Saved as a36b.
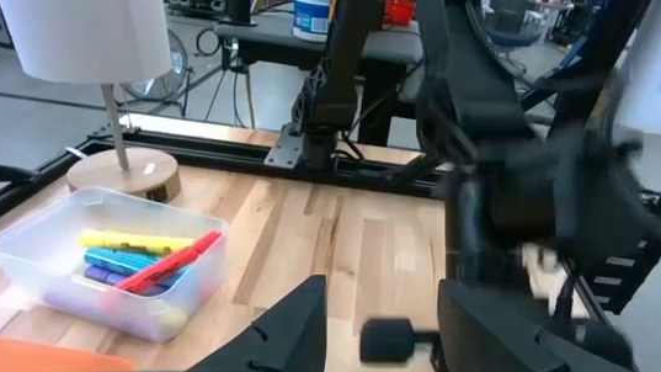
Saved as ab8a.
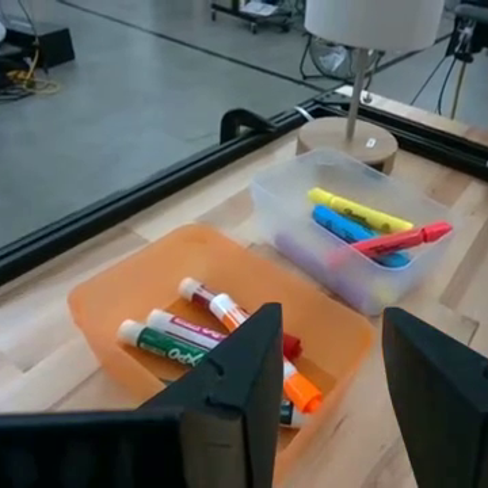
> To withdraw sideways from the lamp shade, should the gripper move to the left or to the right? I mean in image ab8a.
left
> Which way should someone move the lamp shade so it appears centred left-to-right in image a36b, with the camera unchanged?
right
